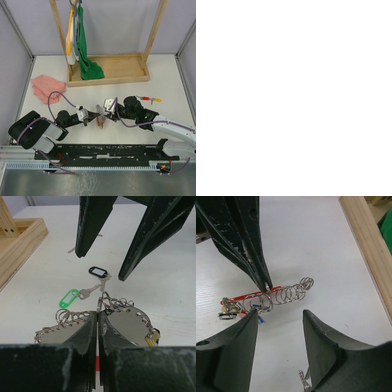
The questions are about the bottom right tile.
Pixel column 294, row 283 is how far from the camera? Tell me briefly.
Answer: From where the picture was taken, pixel column 294, row 283 is about 31.0 centimeters away.
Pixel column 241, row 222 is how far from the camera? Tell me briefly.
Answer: From where the picture was taken, pixel column 241, row 222 is about 13.1 centimeters away.
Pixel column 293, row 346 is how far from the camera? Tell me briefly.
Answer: From where the picture was taken, pixel column 293, row 346 is about 28.0 centimeters away.
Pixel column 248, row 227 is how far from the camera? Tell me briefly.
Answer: From where the picture was taken, pixel column 248, row 227 is about 13.4 centimeters away.
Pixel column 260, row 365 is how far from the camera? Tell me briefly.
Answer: From where the picture was taken, pixel column 260, row 365 is about 25.5 centimeters away.
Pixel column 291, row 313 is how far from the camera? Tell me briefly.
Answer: From where the picture was taken, pixel column 291, row 313 is about 29.3 centimeters away.
